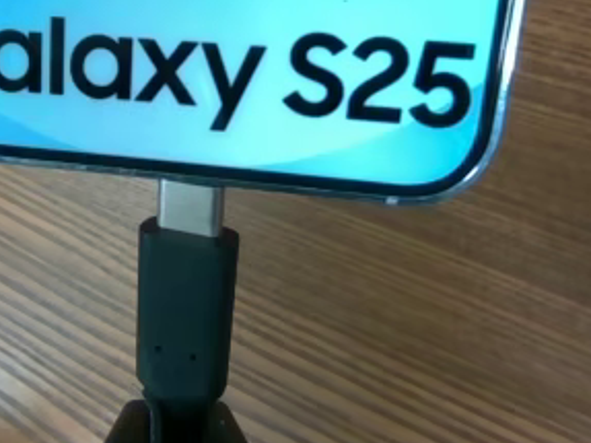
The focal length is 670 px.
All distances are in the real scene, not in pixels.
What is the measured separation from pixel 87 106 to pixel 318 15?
2.8 cm

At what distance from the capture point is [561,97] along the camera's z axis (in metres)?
0.270

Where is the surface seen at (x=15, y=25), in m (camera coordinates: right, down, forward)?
(-0.032, -0.022, 0.071)

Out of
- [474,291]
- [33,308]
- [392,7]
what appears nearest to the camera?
[392,7]

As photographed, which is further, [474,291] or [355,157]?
[474,291]

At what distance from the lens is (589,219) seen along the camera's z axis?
0.264 m

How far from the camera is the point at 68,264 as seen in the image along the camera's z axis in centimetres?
32.1

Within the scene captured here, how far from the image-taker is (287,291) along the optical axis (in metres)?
0.291

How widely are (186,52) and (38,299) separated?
284 mm

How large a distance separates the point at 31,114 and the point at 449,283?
0.223m

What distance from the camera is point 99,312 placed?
1.032 ft

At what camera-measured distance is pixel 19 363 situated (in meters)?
0.324

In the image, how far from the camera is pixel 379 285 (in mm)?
281

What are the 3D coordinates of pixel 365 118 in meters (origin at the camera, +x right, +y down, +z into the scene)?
(0.007, -0.011, 0.073)

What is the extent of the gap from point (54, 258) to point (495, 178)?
0.675 feet

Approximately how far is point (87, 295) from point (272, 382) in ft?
0.328

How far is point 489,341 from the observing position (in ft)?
0.885

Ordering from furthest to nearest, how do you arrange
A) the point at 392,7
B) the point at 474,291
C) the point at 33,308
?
the point at 33,308 → the point at 474,291 → the point at 392,7

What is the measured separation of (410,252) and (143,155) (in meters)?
0.214

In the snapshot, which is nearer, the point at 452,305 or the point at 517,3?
the point at 517,3

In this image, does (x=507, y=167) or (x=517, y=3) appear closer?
(x=517, y=3)

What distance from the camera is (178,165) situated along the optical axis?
0.075 m

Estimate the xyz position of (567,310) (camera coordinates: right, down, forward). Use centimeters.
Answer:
(9.6, 3.2, 26.4)
